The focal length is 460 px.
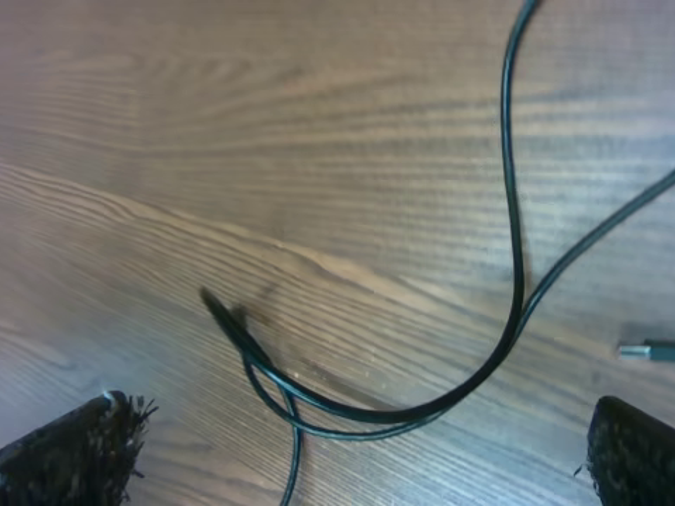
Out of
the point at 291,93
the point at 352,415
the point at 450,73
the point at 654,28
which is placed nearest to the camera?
the point at 654,28

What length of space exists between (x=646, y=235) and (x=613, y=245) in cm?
1.5

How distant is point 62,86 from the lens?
1.532 feet

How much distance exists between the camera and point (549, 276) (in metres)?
0.229

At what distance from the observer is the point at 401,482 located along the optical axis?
0.269 meters

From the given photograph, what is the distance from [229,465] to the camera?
34.0 centimetres

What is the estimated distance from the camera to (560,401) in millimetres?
225

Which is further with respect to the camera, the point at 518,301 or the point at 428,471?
the point at 428,471

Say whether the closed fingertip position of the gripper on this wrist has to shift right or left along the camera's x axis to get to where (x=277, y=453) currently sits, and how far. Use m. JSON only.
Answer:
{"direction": "left", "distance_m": 0.047}

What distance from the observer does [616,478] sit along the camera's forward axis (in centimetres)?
8.3

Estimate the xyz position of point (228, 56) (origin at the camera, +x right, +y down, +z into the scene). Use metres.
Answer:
(-0.082, -0.150, 0.352)

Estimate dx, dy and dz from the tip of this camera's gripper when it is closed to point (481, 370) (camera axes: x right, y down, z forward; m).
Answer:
(0.073, 0.030, 0.150)

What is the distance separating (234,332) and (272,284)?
47 millimetres

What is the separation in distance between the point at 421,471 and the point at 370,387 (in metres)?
0.056

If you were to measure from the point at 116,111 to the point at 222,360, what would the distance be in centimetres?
24.8

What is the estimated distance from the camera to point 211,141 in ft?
1.176

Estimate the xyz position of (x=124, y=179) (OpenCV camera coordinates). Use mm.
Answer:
(-185, -65, 412)

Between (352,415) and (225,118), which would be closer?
(352,415)

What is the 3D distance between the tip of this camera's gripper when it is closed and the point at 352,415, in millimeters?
202

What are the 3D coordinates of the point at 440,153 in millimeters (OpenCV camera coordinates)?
(61, -58, 262)

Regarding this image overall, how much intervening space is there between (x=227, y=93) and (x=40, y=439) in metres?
0.318

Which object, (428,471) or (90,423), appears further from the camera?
(428,471)

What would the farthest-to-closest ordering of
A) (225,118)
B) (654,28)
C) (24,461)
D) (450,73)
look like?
(225,118) > (450,73) > (654,28) > (24,461)

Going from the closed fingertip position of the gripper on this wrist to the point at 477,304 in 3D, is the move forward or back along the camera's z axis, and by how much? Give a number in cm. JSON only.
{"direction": "forward", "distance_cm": 15.4}

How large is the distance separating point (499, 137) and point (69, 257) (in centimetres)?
40.6

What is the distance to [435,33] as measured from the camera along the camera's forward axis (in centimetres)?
26.6

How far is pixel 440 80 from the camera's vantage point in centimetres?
26.3
